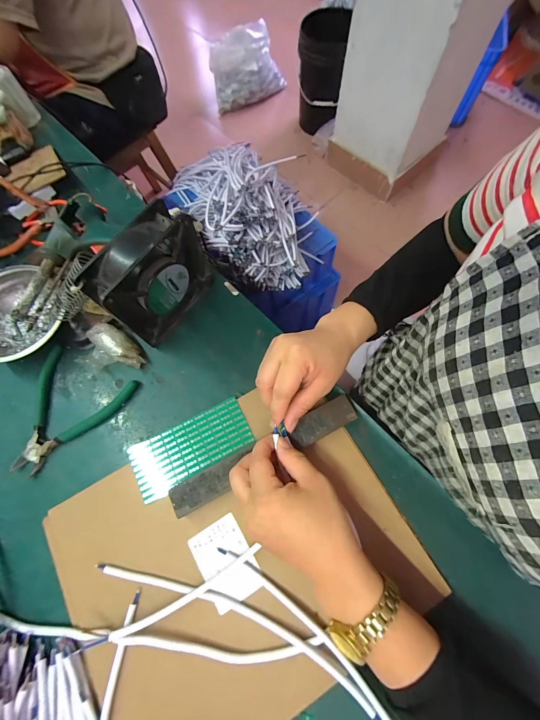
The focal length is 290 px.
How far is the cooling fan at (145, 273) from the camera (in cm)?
31.9
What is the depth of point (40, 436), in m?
0.32
